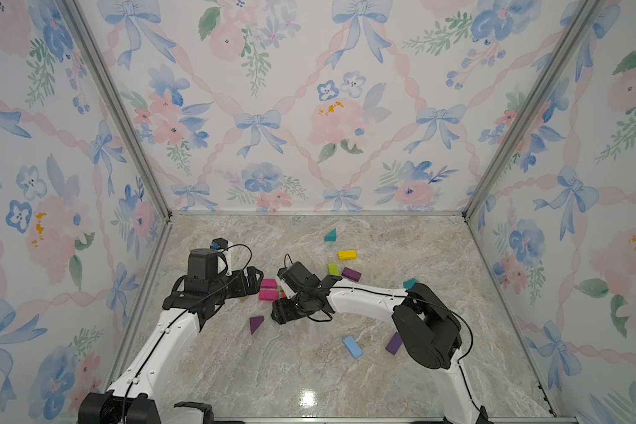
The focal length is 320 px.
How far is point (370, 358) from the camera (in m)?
0.885
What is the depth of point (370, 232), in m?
1.181
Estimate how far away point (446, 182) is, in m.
1.157
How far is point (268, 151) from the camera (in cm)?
105.8
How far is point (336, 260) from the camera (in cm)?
109.8
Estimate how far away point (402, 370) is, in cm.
86.4
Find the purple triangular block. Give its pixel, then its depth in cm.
(254, 321), 94.2 cm
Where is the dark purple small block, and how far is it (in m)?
(355, 275), 1.058 m
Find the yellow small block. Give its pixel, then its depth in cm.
(343, 256), 109.8 cm
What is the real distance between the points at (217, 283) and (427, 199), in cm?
89.5
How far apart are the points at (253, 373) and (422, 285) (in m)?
0.525
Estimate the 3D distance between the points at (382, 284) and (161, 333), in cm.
72.4
